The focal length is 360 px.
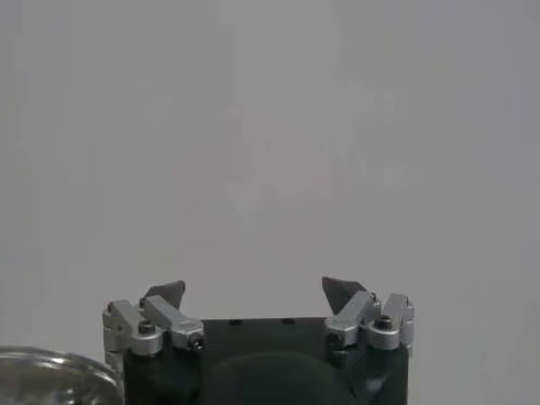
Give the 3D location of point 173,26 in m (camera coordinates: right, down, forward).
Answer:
(-0.150, -0.271, 0.553)

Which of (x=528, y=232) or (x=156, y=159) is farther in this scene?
(x=156, y=159)

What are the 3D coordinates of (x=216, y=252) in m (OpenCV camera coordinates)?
(-0.077, 0.071, 0.511)

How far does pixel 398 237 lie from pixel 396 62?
0.213 metres

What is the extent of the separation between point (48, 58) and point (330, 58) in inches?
22.32

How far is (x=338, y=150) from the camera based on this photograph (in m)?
0.464

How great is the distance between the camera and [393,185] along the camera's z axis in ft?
1.496

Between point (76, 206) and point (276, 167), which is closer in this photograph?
point (276, 167)

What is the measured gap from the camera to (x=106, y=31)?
24.14 inches

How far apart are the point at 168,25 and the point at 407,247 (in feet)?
1.555

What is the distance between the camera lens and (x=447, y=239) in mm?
441

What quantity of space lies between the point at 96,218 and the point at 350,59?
0.486 meters

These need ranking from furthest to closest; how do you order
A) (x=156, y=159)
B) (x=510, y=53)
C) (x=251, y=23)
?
(x=156, y=159)
(x=251, y=23)
(x=510, y=53)

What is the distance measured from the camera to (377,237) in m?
0.459

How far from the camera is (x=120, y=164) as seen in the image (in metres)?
0.596

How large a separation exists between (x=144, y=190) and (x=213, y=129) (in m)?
0.160

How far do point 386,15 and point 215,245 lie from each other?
1.207 feet

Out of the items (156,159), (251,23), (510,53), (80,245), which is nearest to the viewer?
(510,53)

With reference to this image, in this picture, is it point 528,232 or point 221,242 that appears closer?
point 528,232

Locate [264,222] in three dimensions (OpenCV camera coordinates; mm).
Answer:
(-8, 27, 481)

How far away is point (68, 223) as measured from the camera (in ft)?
2.161

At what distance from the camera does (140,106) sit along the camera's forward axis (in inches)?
22.64

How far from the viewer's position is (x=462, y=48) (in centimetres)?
43.2
